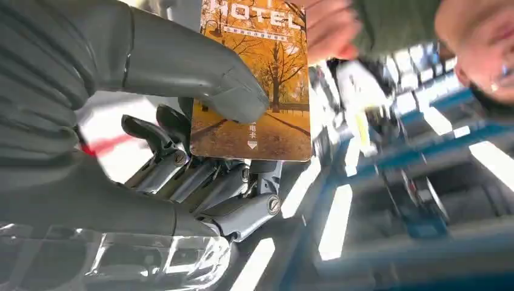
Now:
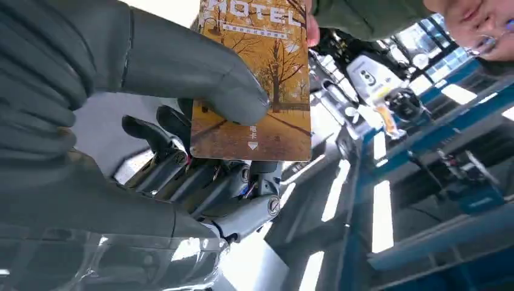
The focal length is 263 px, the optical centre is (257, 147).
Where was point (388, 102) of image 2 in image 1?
[368, 116]
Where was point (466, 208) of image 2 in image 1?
[412, 234]
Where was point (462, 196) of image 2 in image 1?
[412, 220]
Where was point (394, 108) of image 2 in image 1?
[373, 124]
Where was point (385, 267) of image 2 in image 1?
[327, 272]
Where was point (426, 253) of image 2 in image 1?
[367, 267]
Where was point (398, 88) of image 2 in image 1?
[381, 105]
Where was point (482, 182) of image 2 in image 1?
[433, 212]
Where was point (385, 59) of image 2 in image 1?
[375, 73]
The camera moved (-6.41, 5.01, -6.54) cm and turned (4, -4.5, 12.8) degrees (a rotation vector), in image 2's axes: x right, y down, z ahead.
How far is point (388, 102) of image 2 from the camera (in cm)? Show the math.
Same point in image 1: (368, 116)
Lens distortion: small
Corrected for the turn = (368, 116) rotated by (-4, 4.5, -12.8) degrees = (384, 107)
Parallax in y = 107 - 102 = 5 px, too small to triangulate
Depth ~ 191.2 cm
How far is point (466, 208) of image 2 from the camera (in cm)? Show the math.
Same point in image 1: (412, 234)
Lens distortion: small
Corrected for the turn = (412, 234) rotated by (-4, 4.5, -12.8) degrees = (464, 218)
Parallax in y = 218 - 208 = 10 px
Pixels from centre = 218 - 147 = 71 px
Depth = (focal length * move down - pixels from centre * move ahead) / parallax = (263 * 5.01 - 71 * (-6.54)) / 10 = (1317.63 - (-464.34)) / 10 = 1781.97 / 10 = 178.2 cm
